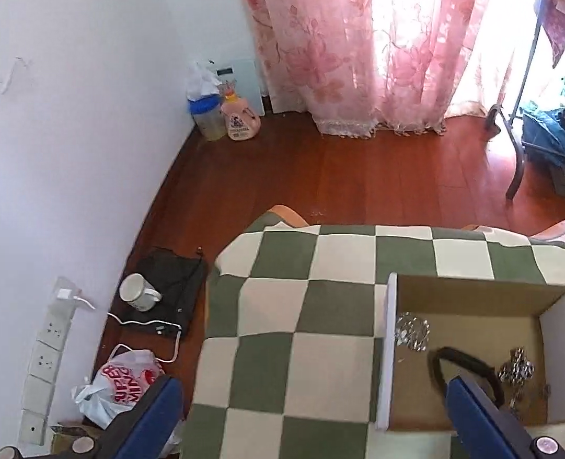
pixel [271, 148] camera depth: 127.1 centimeters
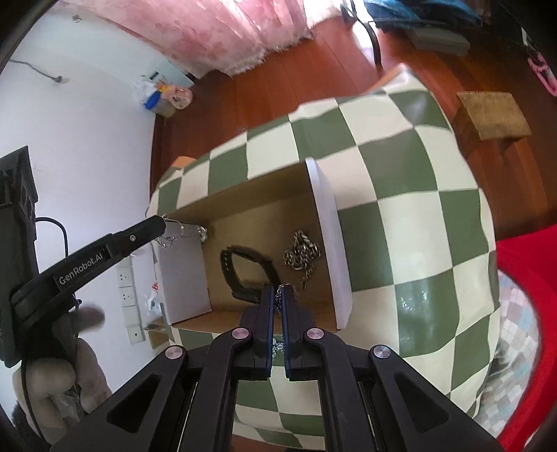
pixel [267, 271] camera depth: 20.8 centimeters
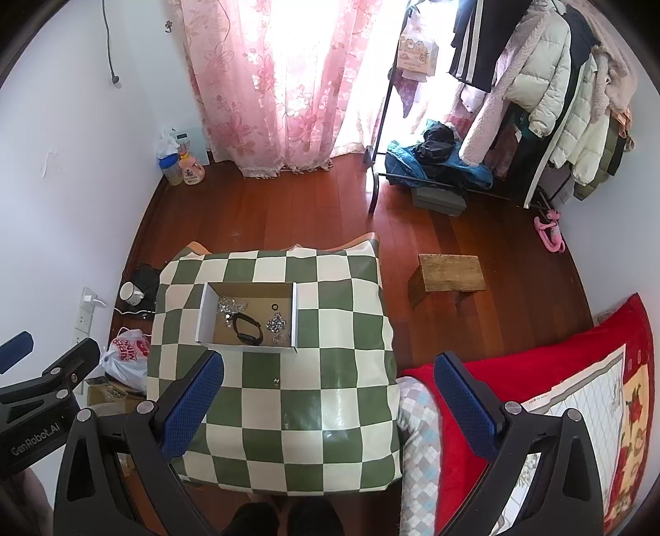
pixel [378, 405] camera depth: 46.2 centimeters
